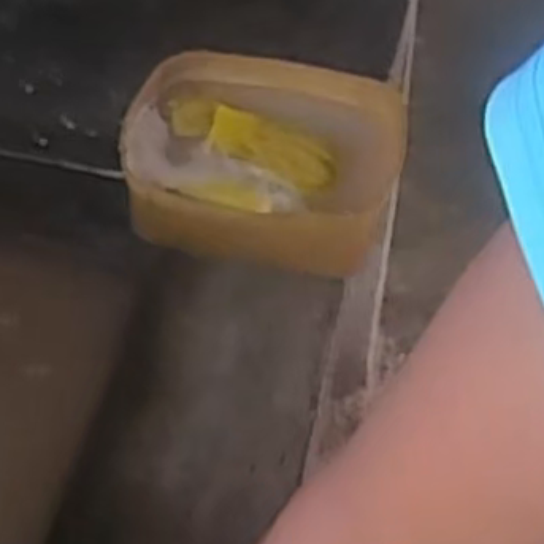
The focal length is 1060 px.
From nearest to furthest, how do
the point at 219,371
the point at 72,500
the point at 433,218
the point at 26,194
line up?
the point at 72,500
the point at 219,371
the point at 26,194
the point at 433,218

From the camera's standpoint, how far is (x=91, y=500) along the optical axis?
655mm

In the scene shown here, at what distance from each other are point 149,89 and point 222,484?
0.311m

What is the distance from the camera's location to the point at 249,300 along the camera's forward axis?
762 millimetres

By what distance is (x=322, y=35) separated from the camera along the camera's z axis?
101.6 centimetres

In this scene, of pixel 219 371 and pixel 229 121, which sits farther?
pixel 229 121

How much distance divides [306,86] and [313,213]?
155mm

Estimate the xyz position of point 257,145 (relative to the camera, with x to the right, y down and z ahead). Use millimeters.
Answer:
(-11, -94, 786)

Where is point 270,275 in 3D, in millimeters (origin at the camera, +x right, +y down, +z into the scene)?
(-2, 1, 770)

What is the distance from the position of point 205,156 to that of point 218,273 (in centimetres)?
8.6

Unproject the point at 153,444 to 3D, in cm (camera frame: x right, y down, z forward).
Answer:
(-7.4, 10.4, 67.1)

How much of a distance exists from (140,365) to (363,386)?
3.036ft

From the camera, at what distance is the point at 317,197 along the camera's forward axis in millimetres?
746

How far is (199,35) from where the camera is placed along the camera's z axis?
99.7 centimetres

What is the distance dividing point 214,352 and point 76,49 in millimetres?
384

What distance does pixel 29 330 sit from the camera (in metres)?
0.830

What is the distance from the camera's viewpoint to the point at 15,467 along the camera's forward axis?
2.609 feet

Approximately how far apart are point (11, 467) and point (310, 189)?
298mm

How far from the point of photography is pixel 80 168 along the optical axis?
853 mm

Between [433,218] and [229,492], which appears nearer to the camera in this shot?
[229,492]

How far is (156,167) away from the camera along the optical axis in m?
0.762

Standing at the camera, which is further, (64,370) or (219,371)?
(64,370)

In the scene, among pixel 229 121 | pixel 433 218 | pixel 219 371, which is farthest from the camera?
pixel 433 218
